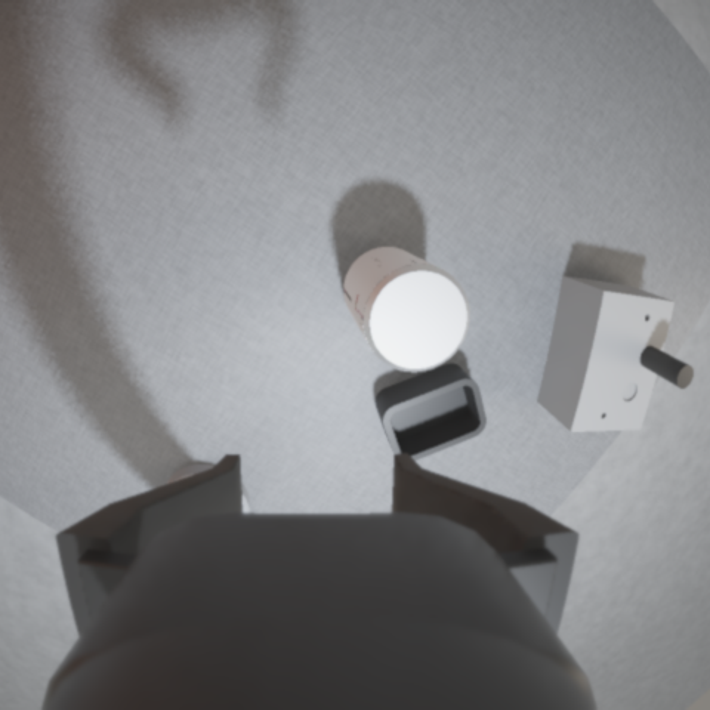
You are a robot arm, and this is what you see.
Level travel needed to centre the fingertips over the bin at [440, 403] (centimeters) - 15.8cm
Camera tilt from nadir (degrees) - 21 degrees
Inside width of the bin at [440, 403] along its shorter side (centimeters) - 4.9cm
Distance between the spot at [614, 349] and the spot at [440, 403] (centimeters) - 17.2cm
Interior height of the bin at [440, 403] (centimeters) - 3.4cm
